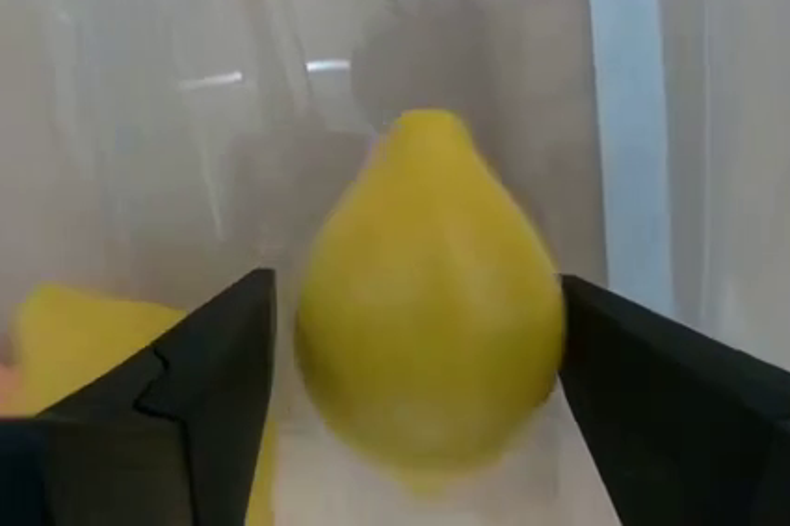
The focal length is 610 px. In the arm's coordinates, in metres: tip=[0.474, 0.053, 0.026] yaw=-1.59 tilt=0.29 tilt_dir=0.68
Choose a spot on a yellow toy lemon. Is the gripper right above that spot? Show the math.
Yellow toy lemon: at (430, 320)
Going straight down, the gripper lands at: (407, 299)
Error right in the picture ~ 0.006 m
Error up in the picture ~ 0.005 m, after correcting for the viewing angle (in raw pixels, the point is below the landing spot)
Picture right, in the arm's axes = (cos(yaw), sin(yaw)) = (cos(-1.59), sin(-1.59)) = (-0.019, -1.000)
Picture up, in the arm's axes = (-sin(yaw), cos(yaw)) = (1.000, -0.019)
Move = error right * picture right + error up * picture up = 0.006 * (-0.019, -1.000) + 0.005 * (1.000, -0.019) = (0.005, -0.006) m
Goal = tip + move = (0.474, 0.053) + (0.005, -0.006) = (0.479, 0.047) m
Length of the move = sqrt(0.005**2 + (-0.006)**2) = 0.008 m
Lined up (within 0.02 m)? 0.008 < 0.02, so yes
